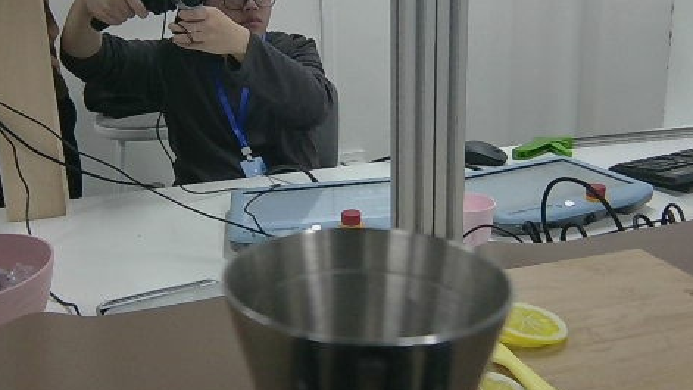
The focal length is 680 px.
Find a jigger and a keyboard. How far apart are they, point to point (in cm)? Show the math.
Jigger: pixel (384, 367), depth ≈ 15.0 cm
Keyboard: pixel (683, 169), depth ≈ 115.9 cm
Difference in the image plane ≈ 63.2 cm
Depth difference = 115.9 − 15.0 = 100.9 cm
Distance = √(difference in the image plane² + depth difference²) = √(63.2² + 100.9²) = 119.1 cm
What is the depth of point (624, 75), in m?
2.346
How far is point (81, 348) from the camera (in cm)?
53.0
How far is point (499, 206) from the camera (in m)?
1.020
